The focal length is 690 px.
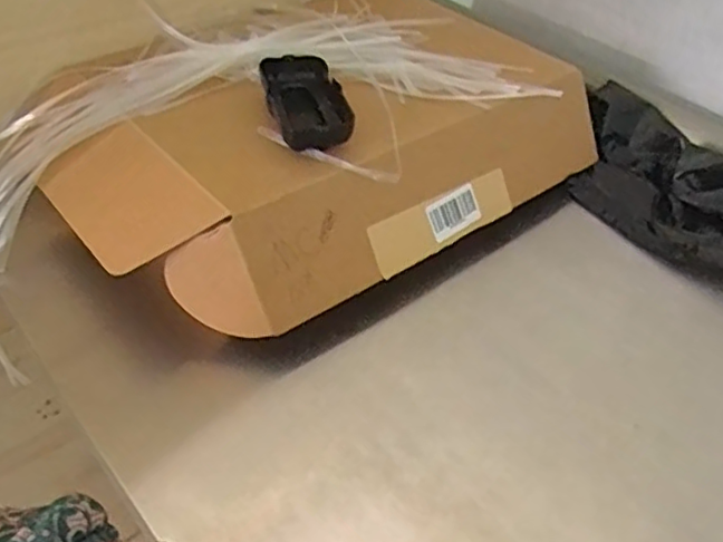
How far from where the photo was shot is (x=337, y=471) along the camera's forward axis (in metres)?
0.409

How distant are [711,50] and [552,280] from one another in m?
0.274

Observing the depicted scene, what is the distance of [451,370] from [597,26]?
1.382ft

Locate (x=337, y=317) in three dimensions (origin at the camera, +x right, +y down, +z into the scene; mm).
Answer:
(-17, 32, 480)

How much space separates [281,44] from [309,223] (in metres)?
0.168

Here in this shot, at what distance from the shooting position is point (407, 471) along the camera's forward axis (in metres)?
0.412

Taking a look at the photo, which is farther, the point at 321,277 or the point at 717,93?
the point at 717,93

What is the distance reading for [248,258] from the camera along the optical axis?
0.439 m

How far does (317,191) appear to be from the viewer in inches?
18.28

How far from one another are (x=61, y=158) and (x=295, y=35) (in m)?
0.201

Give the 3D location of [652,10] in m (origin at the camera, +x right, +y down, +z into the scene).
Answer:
(0.269, -0.241, 0.648)

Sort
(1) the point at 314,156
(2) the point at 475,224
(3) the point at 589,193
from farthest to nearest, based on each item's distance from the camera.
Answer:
(3) the point at 589,193 > (2) the point at 475,224 > (1) the point at 314,156

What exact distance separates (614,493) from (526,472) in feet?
0.165

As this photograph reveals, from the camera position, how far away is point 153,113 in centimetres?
50.8

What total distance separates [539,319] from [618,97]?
10.04 inches

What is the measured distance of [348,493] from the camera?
0.401 m

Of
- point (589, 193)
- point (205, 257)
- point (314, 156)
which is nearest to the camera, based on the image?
point (205, 257)

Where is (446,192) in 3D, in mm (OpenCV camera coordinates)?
(64, -59, 524)

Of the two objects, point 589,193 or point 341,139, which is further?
point 589,193

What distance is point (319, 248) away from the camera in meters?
0.463

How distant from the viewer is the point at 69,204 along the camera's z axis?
1.574 feet

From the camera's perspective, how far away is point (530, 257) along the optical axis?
0.563 meters

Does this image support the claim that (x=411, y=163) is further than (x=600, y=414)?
Yes
